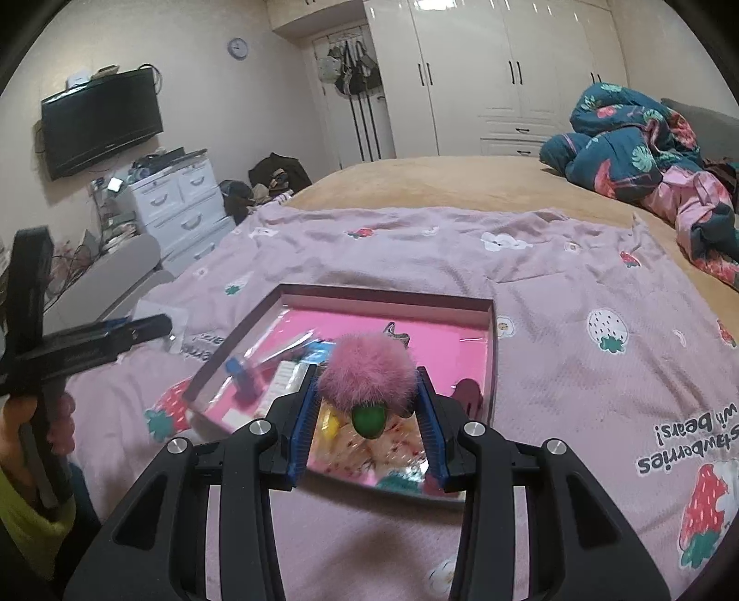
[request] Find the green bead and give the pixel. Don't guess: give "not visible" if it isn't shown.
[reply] (x=368, y=419)
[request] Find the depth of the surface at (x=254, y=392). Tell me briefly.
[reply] Roughly 28.9cm.
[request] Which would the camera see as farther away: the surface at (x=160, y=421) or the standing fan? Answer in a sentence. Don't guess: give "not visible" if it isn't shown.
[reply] not visible
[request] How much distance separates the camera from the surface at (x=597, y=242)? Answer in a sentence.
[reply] I'd estimate 41.2cm.
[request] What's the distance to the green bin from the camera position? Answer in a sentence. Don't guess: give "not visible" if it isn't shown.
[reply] not visible
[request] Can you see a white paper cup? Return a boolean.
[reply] false
